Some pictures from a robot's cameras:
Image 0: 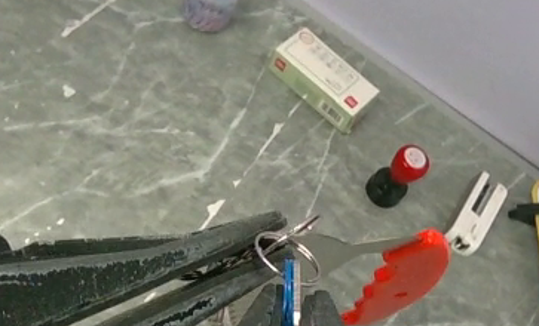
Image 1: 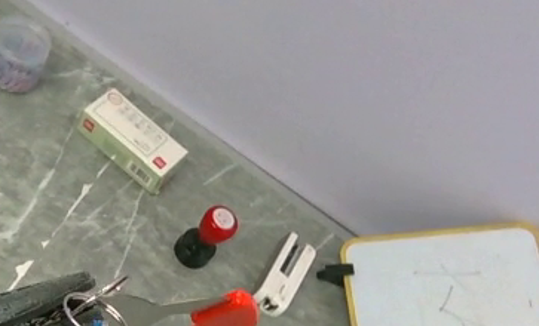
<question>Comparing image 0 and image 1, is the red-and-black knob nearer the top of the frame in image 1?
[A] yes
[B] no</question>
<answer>[B] no</answer>
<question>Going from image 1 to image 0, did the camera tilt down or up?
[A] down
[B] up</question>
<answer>[A] down</answer>
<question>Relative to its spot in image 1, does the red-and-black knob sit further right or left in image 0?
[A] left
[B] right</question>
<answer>[B] right</answer>
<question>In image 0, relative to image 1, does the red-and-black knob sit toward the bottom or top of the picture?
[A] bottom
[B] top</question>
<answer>[B] top</answer>
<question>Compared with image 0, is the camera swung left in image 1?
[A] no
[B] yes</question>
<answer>[A] no</answer>
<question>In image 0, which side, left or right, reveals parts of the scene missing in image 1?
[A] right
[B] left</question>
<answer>[B] left</answer>
